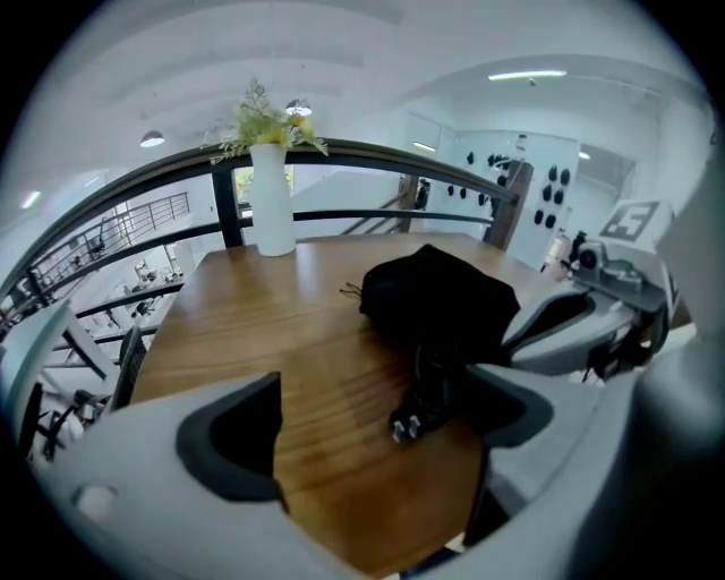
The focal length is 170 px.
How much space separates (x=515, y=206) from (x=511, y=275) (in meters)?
1.091

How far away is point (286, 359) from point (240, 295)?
16.1 centimetres

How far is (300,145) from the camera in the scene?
1.219 feet

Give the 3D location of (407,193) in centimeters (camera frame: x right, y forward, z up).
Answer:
(57.4, 231.8, 141.7)

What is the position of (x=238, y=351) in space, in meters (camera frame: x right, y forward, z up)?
(-0.155, 0.168, -0.076)

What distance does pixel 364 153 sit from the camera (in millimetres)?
471

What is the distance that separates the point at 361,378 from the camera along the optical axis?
166 millimetres

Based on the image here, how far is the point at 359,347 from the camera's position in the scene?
20.0 cm

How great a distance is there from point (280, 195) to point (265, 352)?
32.8cm

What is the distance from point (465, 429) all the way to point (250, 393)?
18.2 centimetres

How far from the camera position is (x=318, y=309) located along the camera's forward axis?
24.6cm

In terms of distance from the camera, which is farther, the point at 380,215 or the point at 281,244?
the point at 380,215

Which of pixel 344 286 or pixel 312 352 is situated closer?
pixel 312 352

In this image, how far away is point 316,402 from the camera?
0.460ft

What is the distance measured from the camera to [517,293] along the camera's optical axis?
1.146ft

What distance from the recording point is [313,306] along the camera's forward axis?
0.824 feet

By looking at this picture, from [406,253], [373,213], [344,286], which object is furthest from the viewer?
[373,213]
